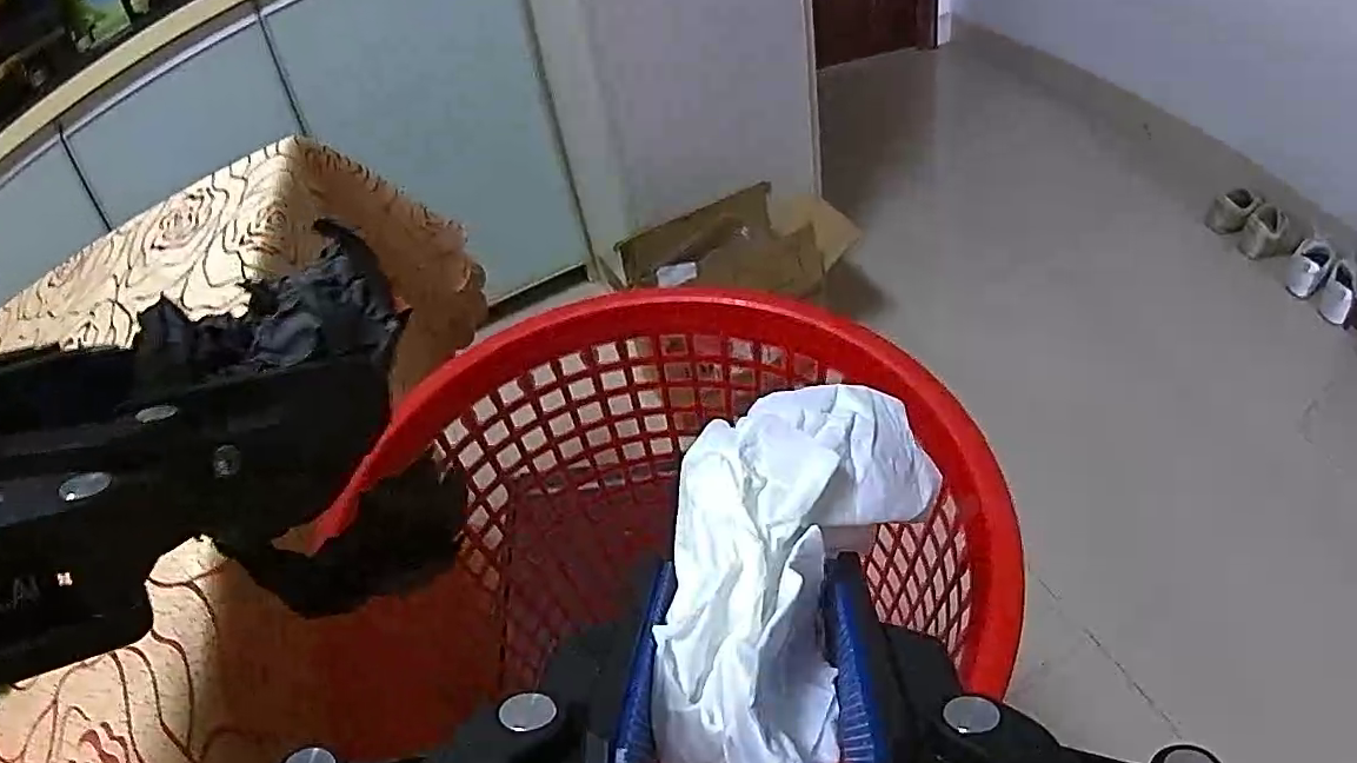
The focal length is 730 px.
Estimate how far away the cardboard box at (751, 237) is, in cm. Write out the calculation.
Physical size ≈ 29.8 cm
Opposite edges: (643, 230), (852, 245)
Size in the image = sqrt((852 - 643)^2 + (245 - 230)^2) = 210 px
Depth = focal length * physical size / size in the image = 730 * 29.8 / 210 = 103.6 cm
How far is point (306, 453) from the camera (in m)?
0.105
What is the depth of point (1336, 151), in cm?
114.1
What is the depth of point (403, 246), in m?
0.536
